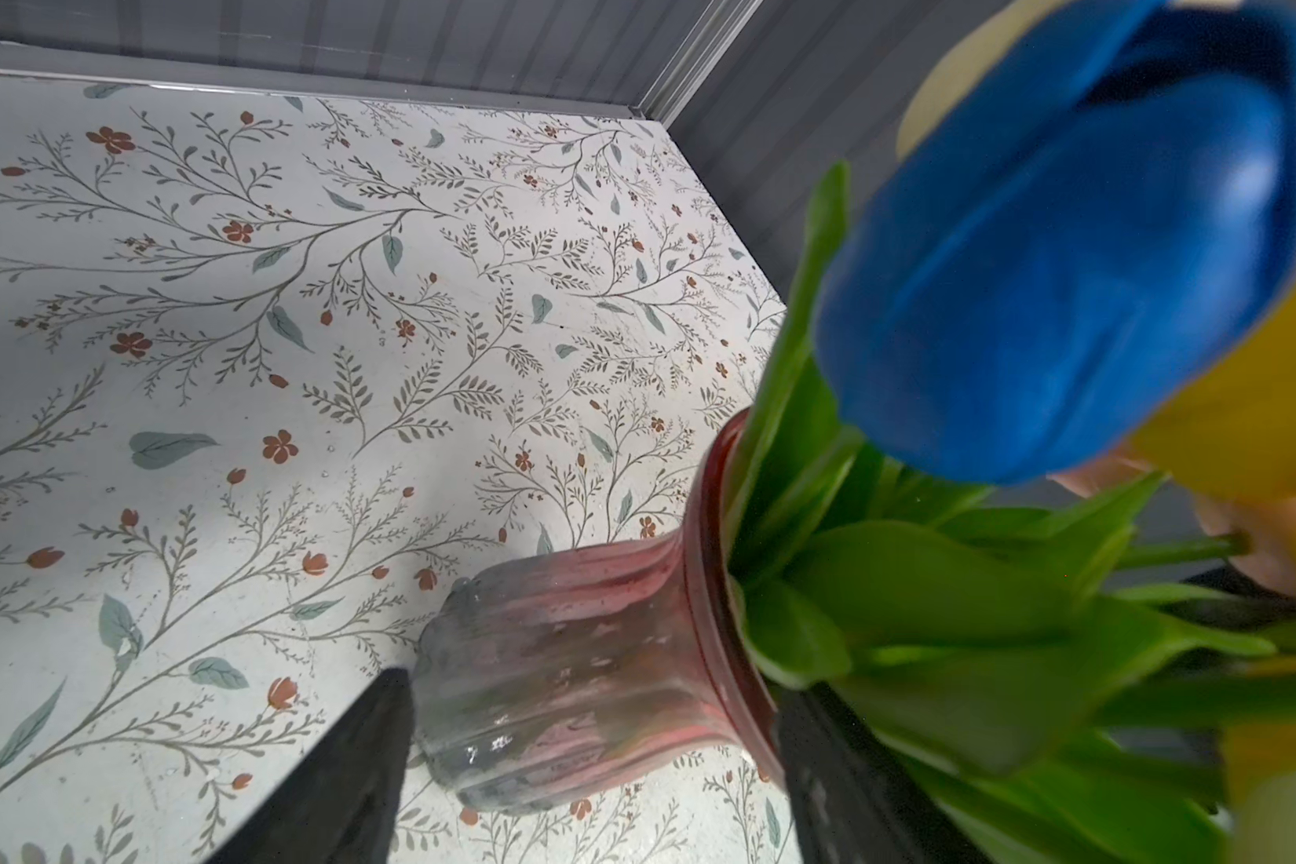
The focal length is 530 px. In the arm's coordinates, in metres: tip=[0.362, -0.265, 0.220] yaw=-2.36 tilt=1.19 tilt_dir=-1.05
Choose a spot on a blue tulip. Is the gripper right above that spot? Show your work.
Blue tulip: pixel (1082, 238)
Spot straight below the gripper: (349, 765)
Offset right in the image ≈ -0.010 m, ignoring height (the point only appears right of the landing spot because of the viewpoint)
Offset up in the image ≈ 0.017 m
Image right, in the arm's axes = (cos(yaw), sin(yaw)) = (cos(-2.36), sin(-2.36)) = (-0.710, -0.704)
Image up, in the arm's axes = (-sin(yaw), cos(yaw)) = (0.704, -0.710)
Move = offset right × image right + offset up × image up = -0.010 × (-0.710, -0.704) + 0.017 × (0.704, -0.710) = (0.019, -0.005) m
Goal = tip + move = (0.362, -0.265) + (0.019, -0.005) = (0.381, -0.270) m
Distance to move = √(0.019² + (-0.005)²) = 0.01965 m
Lined up (within 0.02 m)? 0.01965 < 0.02, so yes
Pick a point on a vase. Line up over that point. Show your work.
Vase: pixel (585, 669)
Spot straight below the gripper: (349, 765)
Offset right in the image ≈ 0.041 m
Offset up in the image ≈ 0.019 m
Image right, in the arm's axes = (cos(yaw), sin(yaw)) = (cos(-2.36), sin(-2.36)) = (-0.710, -0.704)
Image up, in the arm's axes = (-sin(yaw), cos(yaw)) = (0.704, -0.710)
Move = offset right × image right + offset up × image up = 0.041 × (-0.710, -0.704) + 0.019 × (0.704, -0.710) = (-0.016, -0.042) m
Goal = tip + move = (0.362, -0.265) + (-0.016, -0.042) = (0.346, -0.307) m
Distance to move = √((-0.016)² + (-0.042)²) = 0.045 m
Already lined up (within 0.02 m)? 0.045 ≥ 0.02, so no
